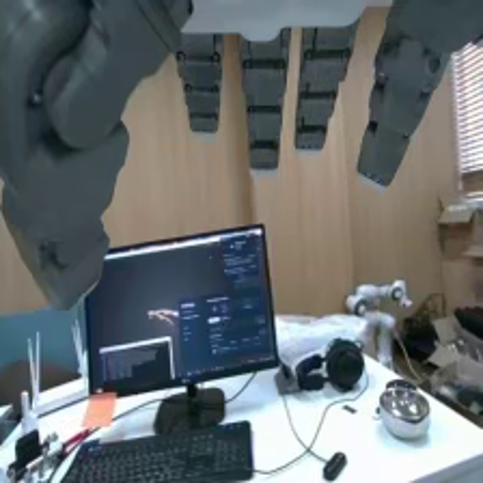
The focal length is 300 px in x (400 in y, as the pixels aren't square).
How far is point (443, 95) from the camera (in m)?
3.201
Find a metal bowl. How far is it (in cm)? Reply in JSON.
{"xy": [404, 408], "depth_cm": 69.7}
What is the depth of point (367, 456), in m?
0.644
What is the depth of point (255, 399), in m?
0.903
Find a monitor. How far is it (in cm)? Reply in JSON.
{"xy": [184, 313], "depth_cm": 87.2}
